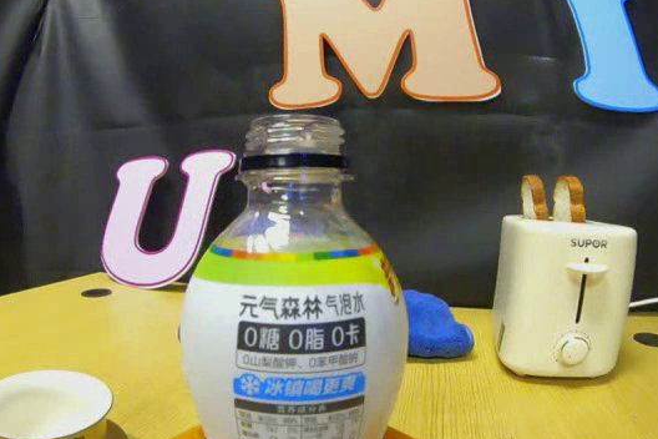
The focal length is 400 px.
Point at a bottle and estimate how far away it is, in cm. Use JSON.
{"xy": [294, 319], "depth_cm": 8.1}
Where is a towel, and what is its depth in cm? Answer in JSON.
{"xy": [439, 338], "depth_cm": 41.6}
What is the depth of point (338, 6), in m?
0.59
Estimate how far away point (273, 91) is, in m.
0.66
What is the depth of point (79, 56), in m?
0.81
